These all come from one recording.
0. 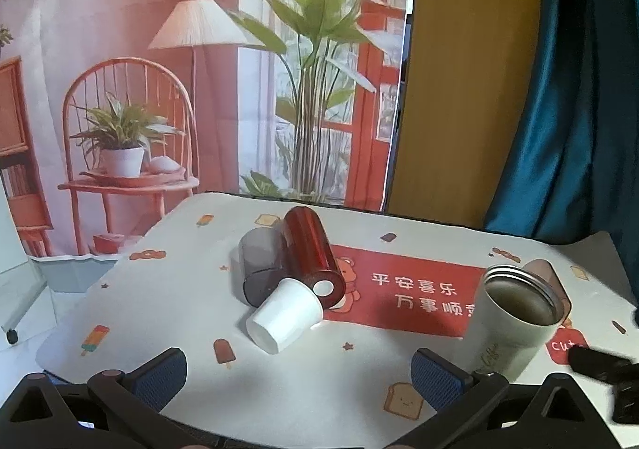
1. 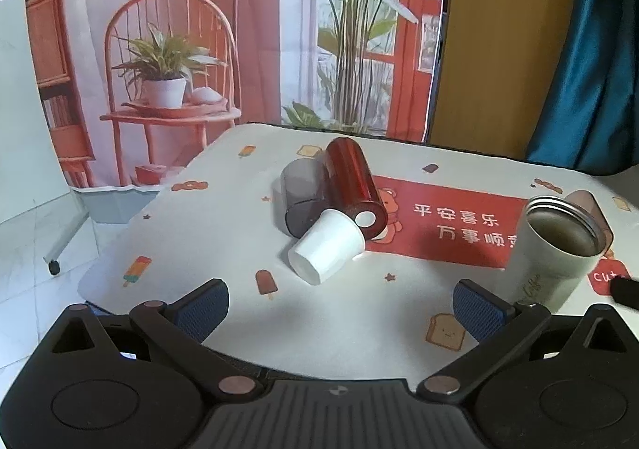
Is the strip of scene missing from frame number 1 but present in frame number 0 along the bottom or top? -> top
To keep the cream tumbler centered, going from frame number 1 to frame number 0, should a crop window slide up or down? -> down
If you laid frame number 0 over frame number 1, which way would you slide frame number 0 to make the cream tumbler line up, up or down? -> up
